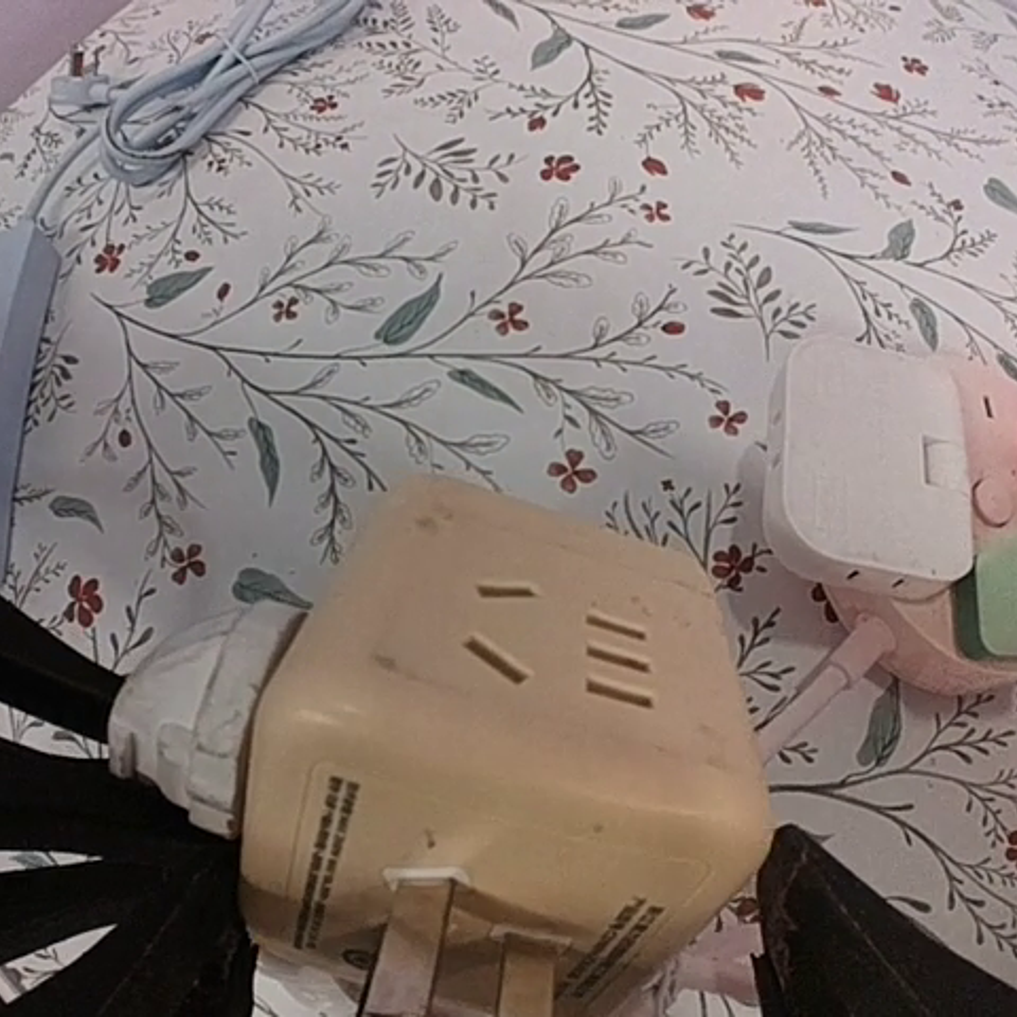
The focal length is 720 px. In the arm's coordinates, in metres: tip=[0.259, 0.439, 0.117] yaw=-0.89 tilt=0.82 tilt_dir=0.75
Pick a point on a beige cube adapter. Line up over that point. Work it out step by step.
Beige cube adapter: at (503, 721)
Going straight down, the gripper lands at: (502, 877)
Gap right in the image: about 0.003 m
Gap up in the image: about 0.020 m
Image right, in the arm's axes = (cos(yaw), sin(yaw)) = (cos(-0.89), sin(-0.89)) = (0.629, -0.777)
Image up, in the arm's axes = (-sin(yaw), cos(yaw)) = (0.777, 0.629)
Move = gap right * image right + gap up * image up = 0.003 * (0.629, -0.777) + 0.020 * (0.777, 0.629) = (0.017, 0.010) m
Target = tip + move = (0.259, 0.439) + (0.017, 0.010) = (0.276, 0.449) m
Length of the move = sqrt(0.017^2 + 0.010^2) = 0.01972 m
Already lined up (within 0.02 m)? 0.01972 < 0.02, so yes
